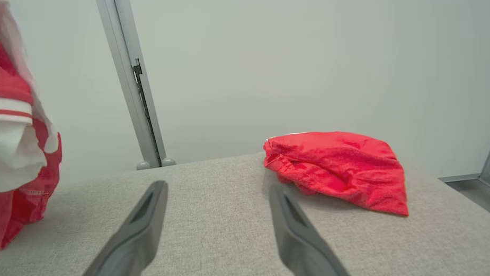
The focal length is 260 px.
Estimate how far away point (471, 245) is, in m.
0.213
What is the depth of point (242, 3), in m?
0.533
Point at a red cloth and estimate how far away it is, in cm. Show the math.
Location: (339, 164)
Opposite edges: (264, 147), (404, 181)
Size in the image = √((404 - 264)² + (181 - 147)²) = 144 px
True size ≈ 15.1 cm
Depth = focal length · true size / size in the image = 260 · 15.1 / 144 = 27.3 cm
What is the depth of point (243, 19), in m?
0.547
